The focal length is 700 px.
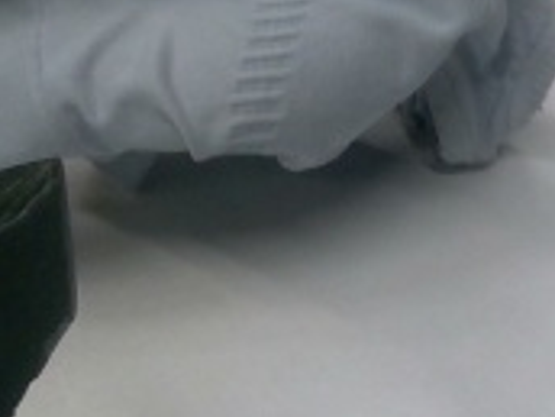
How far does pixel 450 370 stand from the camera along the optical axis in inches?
9.04

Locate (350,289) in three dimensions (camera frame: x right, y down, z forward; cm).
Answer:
(2.8, 3.0, 26.4)

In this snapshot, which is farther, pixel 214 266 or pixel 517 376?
pixel 214 266

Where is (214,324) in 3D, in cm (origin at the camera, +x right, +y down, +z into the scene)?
(-2.2, 4.1, 25.9)

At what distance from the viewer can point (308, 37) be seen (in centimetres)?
21.8

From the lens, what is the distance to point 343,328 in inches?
9.83

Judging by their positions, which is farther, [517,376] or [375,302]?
[375,302]

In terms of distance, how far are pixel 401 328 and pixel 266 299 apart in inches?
2.04

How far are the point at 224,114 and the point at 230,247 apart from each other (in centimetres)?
8.3

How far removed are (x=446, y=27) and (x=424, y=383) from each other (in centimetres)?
11.7

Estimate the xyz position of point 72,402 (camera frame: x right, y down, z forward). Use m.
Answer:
(-0.066, 0.062, 0.241)

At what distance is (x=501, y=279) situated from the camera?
0.847 feet

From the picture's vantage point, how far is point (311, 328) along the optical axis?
9.91 inches

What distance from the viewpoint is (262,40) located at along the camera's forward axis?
21.8cm

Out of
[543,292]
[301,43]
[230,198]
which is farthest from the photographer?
[230,198]

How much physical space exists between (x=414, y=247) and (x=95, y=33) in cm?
14.3

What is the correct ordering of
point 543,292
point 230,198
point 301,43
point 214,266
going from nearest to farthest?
1. point 301,43
2. point 543,292
3. point 214,266
4. point 230,198

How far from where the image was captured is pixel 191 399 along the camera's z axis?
0.235m

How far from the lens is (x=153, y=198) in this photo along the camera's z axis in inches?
12.79

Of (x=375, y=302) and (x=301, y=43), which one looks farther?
(x=375, y=302)

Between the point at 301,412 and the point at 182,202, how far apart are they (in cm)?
12.5

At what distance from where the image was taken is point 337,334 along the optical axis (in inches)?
9.78

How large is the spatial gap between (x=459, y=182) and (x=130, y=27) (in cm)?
15.9
